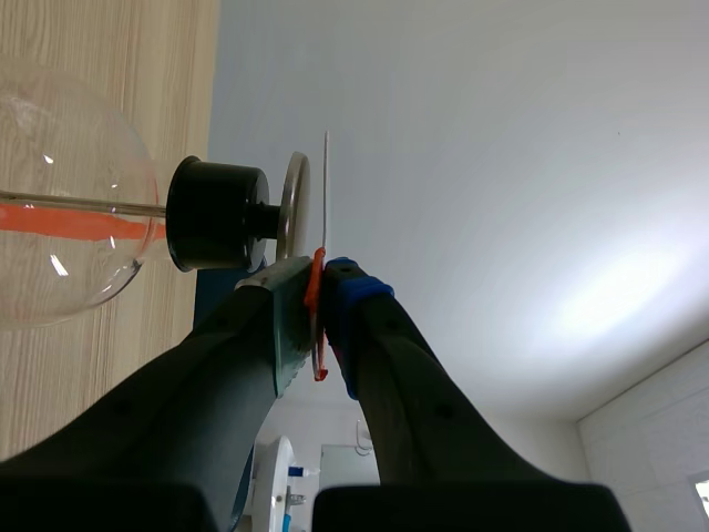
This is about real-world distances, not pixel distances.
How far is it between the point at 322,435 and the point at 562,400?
4.669 ft

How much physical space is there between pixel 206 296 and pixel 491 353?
172.8cm

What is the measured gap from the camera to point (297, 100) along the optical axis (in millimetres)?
1005

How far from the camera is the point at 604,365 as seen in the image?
6.905 ft

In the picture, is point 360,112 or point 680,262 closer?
point 360,112

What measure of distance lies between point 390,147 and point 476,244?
0.492 meters

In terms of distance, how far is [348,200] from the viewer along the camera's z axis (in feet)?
4.176

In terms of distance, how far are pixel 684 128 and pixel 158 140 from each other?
3.981 ft

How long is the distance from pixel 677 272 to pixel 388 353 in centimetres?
180.8

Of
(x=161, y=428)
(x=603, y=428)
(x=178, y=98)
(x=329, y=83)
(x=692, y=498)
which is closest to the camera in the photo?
(x=161, y=428)

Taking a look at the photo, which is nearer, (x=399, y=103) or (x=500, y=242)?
(x=399, y=103)

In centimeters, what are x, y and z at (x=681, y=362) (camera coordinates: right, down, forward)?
(149.2, 46.3, 199.1)

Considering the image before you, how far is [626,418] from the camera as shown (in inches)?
91.10

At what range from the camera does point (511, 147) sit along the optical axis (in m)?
1.117

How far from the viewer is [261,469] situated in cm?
221.0

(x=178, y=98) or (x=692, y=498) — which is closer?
(x=178, y=98)

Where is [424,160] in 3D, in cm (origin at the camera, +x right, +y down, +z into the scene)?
(16.9, -27.4, 115.2)

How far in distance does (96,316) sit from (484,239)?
1.253m

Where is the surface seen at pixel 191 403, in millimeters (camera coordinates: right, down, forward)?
(-27, 22, 68)

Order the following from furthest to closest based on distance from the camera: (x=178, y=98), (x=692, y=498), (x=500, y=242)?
(x=692, y=498), (x=500, y=242), (x=178, y=98)

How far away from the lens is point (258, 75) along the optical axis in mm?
949

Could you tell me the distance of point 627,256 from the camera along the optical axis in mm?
1453

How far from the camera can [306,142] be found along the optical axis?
3.624ft
